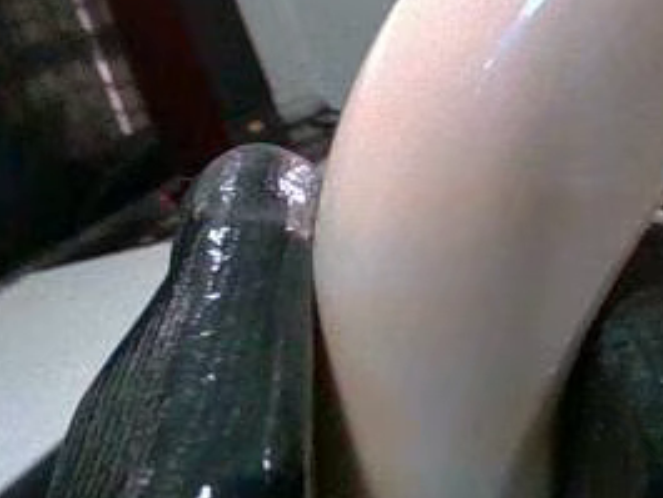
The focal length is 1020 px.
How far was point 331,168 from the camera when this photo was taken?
7.3 centimetres

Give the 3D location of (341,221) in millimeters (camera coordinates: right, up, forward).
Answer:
(1, 2, 70)

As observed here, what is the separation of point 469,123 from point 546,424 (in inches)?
0.85

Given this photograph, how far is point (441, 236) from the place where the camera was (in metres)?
0.07

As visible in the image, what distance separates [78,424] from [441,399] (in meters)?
0.02

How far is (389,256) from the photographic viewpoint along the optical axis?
0.220 ft

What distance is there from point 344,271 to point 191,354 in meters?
0.01

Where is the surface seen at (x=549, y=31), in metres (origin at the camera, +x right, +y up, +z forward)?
(0.013, 0.013, 0.060)

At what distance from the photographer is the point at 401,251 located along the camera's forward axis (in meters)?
0.07

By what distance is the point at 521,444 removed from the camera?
7.0 cm

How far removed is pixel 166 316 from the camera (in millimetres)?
67

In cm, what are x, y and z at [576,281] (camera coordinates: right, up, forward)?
(1.6, -0.2, 6.5)

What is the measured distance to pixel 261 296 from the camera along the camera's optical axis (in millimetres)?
67

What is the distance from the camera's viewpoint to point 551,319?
6.6 centimetres

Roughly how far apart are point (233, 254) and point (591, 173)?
0.02 meters

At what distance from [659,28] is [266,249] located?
0.03 m

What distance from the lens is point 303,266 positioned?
0.234 ft
